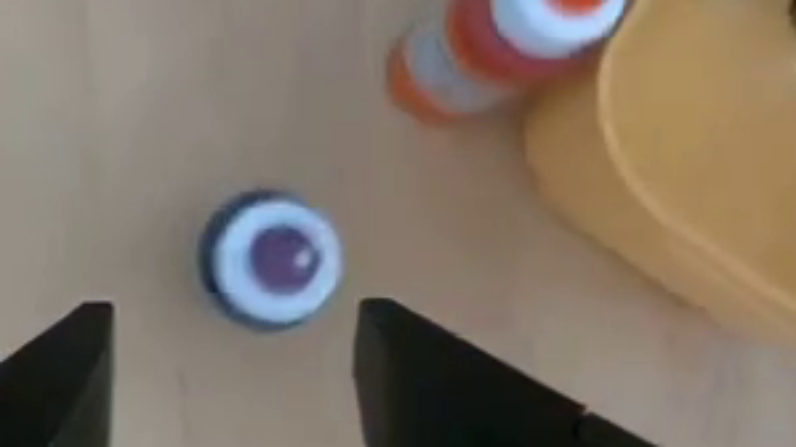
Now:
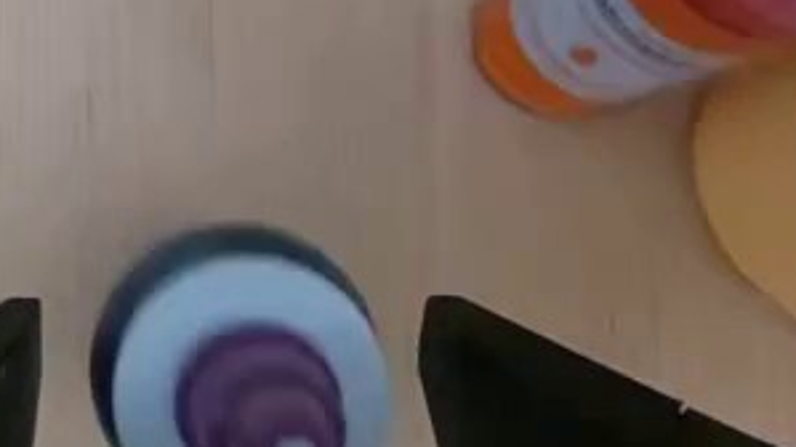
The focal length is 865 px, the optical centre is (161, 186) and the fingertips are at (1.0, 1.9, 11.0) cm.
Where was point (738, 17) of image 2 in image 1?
[504, 72]
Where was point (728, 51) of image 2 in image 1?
[507, 87]
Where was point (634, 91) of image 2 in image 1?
[473, 108]
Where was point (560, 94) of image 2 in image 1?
[435, 111]
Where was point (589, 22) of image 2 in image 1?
[443, 70]
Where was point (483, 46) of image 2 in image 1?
[393, 81]
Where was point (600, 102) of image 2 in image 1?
[457, 115]
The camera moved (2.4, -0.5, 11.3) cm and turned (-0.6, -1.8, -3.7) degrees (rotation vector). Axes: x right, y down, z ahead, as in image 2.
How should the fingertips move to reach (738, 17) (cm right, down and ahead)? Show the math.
Same point in image 1: (504, 72)
Lens distortion: small
With the camera's turn undone = (504, 72) rotated by (0.6, 1.8, 3.7) degrees = (543, 85)
Shift in x = 543 − 738 = -195 px
Pixels from centre = 543 − 161 = 382 px
Depth = (focal length × move right − pixels from centre × move ahead) ÷ shift = (865 × 2.4 − 382 × 11.3) ÷ (-195) = (2076 − 4316.6) ÷ (-195) = -2240.6 ÷ (-195) = 11.5 cm
Right of the camera = (x − centre x) × depth ÷ focal length = (738 − 161) × 11.5 ÷ 865 = 7.7 cm
Down from the camera = (y − centre y) × depth ÷ focal length = (17 − 186) × 11.5 ÷ 865 = -2.2 cm
From the fingertips = (right, down, depth) − fingertips = (7.7, -2.2, 11.5) − (1.0, 1.9, 11.0) = (6.7, -4.1, 0.5) cm
Between the fingers? no
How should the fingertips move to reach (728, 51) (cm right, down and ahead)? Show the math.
Same point in image 1: (507, 87)
Lens distortion: small
With the camera's turn undone = (507, 87) rotated by (0.6, 1.8, 3.7) degrees = (545, 100)
Shift in x = 545 − 728 = -183 px
Pixels from centre = 545 − 161 = 384 px
Depth = (focal length × move right − pixels from centre × move ahead) ÷ shift = (865 × 2.4 − 384 × 11.3) ÷ (-183) = (2076 − 4339.2) ÷ (-183) = -2263.2 ÷ (-183) = 12.4 cm
Right of the camera = (x − centre x) × depth ÷ focal length = (728 − 161) × 12.4 ÷ 865 = 8.1 cm
Down from the camera = (y − centre y) × depth ÷ focal length = (51 − 186) × 12.4 ÷ 865 = -1.9 cm
From the fingertips = (right, down, depth) − fingertips = (8.1, -1.9, 12.4) − (1.0, 1.9, 11.0) = (7.1, -3.8, 1.4) cm
Between the fingers? no
